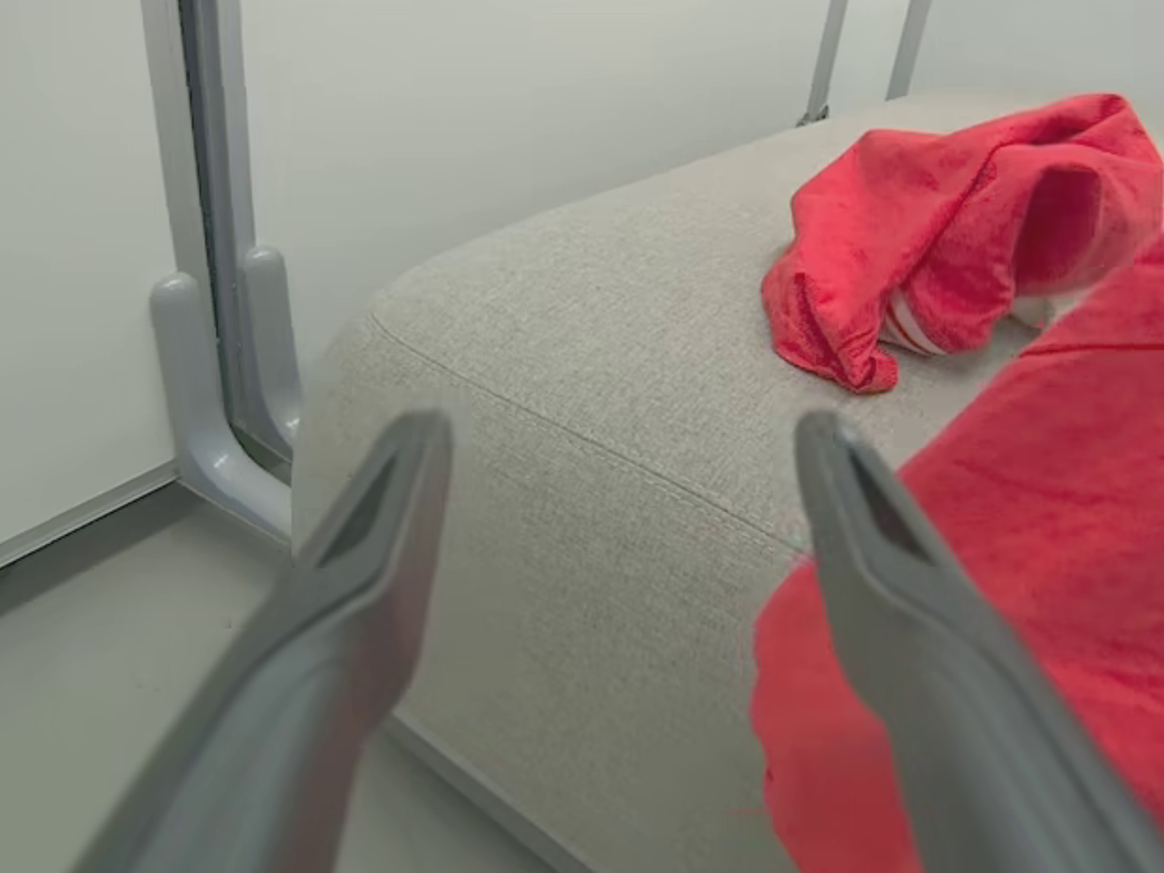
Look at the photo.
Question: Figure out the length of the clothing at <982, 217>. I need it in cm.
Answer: Probably 21.1 cm.

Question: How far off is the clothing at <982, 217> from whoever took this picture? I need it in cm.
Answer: Its depth is about 39.8 cm.

